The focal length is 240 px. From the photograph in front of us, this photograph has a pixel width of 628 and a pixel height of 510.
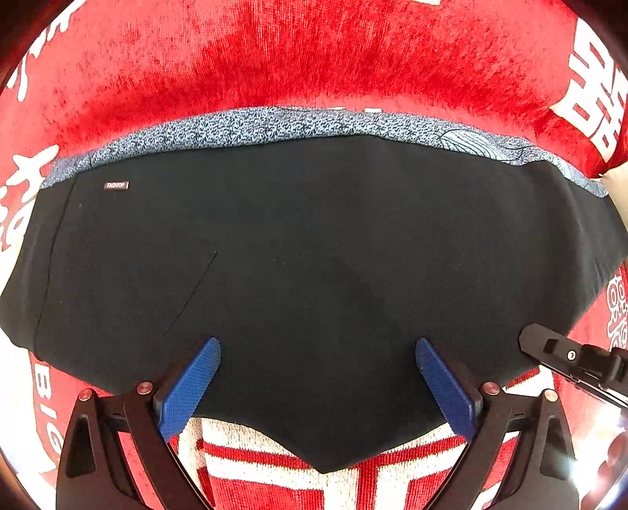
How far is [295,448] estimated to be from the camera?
11.3 centimetres

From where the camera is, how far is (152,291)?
0.150m

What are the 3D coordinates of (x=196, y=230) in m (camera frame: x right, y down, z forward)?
(-0.085, -0.025, 0.158)

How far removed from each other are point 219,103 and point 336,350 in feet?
0.912

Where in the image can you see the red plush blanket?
(314, 51)

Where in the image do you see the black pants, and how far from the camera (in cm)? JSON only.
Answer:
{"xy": [314, 255], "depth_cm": 15.6}

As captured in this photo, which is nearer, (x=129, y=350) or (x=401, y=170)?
(x=129, y=350)

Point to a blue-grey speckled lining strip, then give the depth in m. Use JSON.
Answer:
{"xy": [275, 126], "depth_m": 0.164}

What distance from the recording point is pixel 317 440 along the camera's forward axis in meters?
0.115

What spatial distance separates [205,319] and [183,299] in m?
0.024

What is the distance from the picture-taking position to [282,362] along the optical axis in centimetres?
13.2

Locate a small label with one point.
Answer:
[116, 185]

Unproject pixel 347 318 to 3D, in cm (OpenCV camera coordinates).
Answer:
(1.9, 3.2, 14.2)

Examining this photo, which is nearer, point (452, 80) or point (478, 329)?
point (478, 329)

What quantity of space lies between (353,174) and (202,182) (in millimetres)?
116

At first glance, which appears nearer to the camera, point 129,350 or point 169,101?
point 129,350

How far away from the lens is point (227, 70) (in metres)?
0.178

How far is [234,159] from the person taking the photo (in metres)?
0.164

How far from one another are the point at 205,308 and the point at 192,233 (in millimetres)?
55

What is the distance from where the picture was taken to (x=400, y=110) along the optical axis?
0.721 ft

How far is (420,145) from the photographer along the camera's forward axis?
0.555 ft
